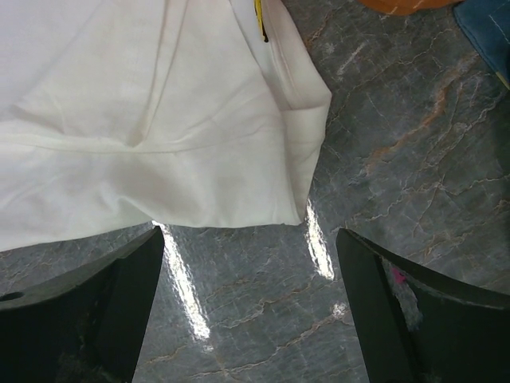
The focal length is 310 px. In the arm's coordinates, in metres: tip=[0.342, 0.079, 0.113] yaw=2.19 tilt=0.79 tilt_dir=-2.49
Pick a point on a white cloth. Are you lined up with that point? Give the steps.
White cloth: at (147, 109)
Spot straight below the gripper: (254, 214)
Gap right in the picture: about -0.079 m
Gap up in the picture: about 0.077 m
Picture right, in the arm's axes = (cos(yaw), sin(yaw)) = (cos(2.19), sin(2.19)) = (-0.580, 0.814)
Picture up, in the arm's axes = (-sin(yaw), cos(yaw)) = (-0.814, -0.580)
Move = gap right * picture right + gap up * picture up = -0.079 * (-0.580, 0.814) + 0.077 * (-0.814, -0.580) = (-0.017, -0.109) m
Goal = tip + move = (0.342, 0.079) + (-0.017, -0.109) = (0.325, -0.030) m
Distance to move = sqrt((-0.017)^2 + (-0.109)^2) = 0.110 m
Lined up (within 0.02 m)? 0.110 >= 0.02, so no
